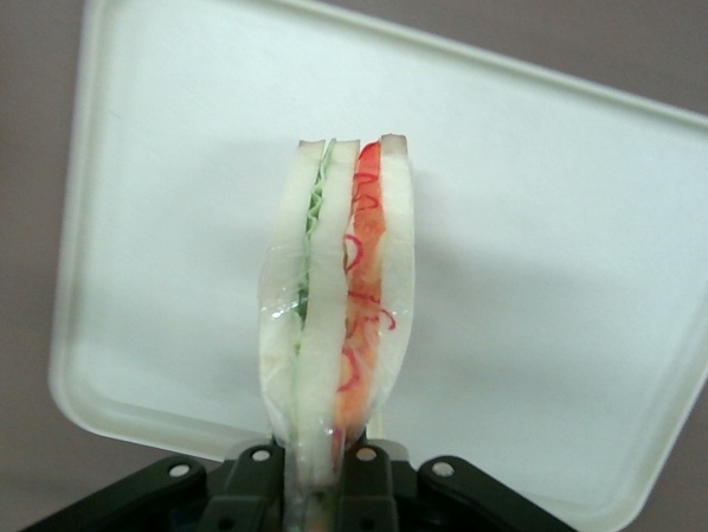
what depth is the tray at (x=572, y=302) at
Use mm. 271 millimetres, roughly.
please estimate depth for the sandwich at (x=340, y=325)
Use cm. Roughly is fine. 13 centimetres.
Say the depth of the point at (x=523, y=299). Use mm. Around 271 millimetres.
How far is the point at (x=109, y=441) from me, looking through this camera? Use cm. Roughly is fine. Roughly 30 centimetres from the viewpoint.
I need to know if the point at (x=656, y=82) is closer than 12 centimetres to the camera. No.
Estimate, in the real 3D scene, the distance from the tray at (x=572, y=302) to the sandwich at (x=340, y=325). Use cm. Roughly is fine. It comes to 19 centimetres.
